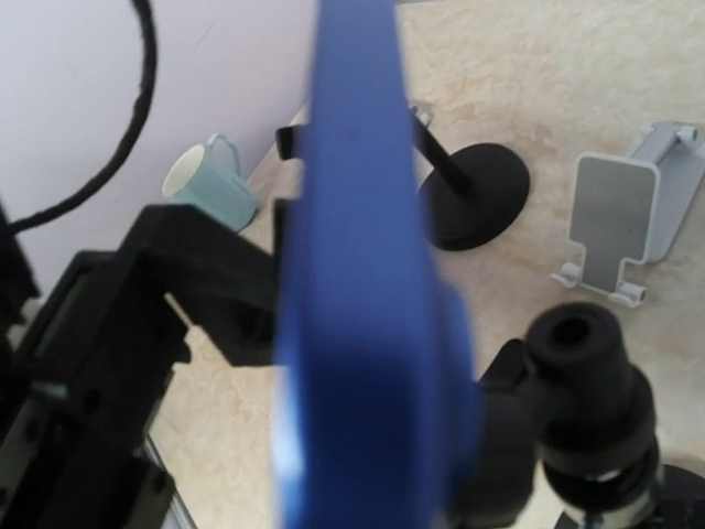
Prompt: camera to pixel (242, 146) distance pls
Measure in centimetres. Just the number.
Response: 86.2

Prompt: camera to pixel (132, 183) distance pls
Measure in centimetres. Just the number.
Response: 78.3

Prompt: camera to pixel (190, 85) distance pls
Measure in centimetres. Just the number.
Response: 78.5

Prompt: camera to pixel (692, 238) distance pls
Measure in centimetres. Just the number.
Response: 35.4

